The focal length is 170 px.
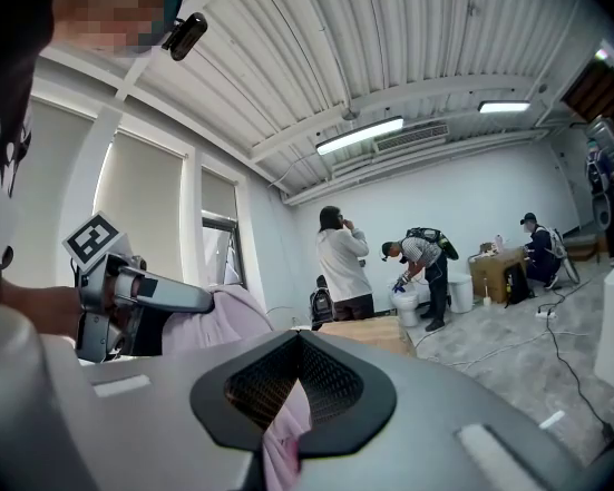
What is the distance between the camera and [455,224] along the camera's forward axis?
235.4 centimetres

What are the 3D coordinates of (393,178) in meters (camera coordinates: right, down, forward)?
(1.617, -1.247, 2.850)

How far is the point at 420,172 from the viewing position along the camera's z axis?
266.2 cm

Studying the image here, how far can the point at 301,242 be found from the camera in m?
3.355

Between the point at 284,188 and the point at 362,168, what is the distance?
143.5cm

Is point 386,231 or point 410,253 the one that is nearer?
point 410,253

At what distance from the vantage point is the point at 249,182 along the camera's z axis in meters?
2.313

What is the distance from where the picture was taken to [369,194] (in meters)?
2.999

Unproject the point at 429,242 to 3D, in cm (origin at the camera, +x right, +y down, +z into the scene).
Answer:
(148.8, -4.6, 180.4)

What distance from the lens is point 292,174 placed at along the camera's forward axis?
296.5 centimetres

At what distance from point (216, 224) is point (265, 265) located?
818 mm

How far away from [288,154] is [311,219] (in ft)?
4.374

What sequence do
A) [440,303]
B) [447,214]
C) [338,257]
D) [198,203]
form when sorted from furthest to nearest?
[447,214]
[440,303]
[198,203]
[338,257]

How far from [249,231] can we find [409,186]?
2.823 metres

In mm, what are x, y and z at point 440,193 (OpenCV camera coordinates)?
(2369, -936, 2494)

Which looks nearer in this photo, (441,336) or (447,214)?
(441,336)

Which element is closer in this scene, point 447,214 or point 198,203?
point 198,203

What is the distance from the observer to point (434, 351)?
1.253 meters

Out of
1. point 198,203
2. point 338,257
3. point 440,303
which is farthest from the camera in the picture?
point 440,303

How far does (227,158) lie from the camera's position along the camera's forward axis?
6.437 ft

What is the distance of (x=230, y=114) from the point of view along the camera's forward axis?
59.76 inches

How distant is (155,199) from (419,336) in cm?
307.0

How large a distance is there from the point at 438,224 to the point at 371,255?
1299 millimetres
